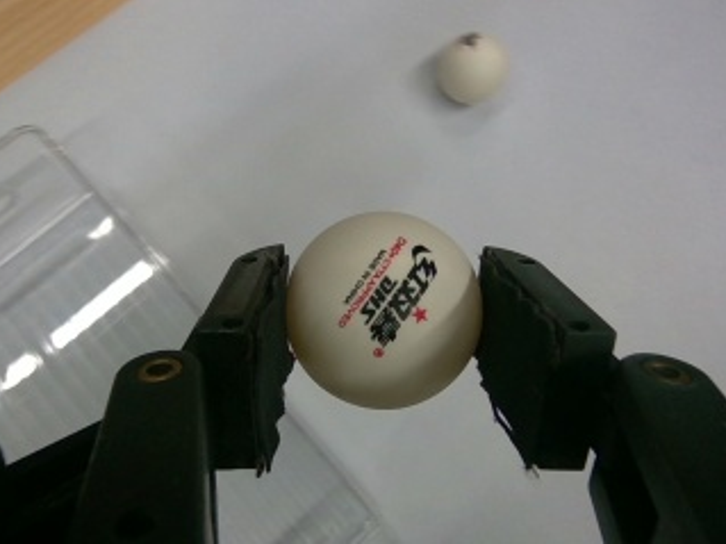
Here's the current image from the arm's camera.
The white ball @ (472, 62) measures 3.8 cm across.
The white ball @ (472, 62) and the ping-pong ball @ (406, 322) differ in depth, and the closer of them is the ping-pong ball.
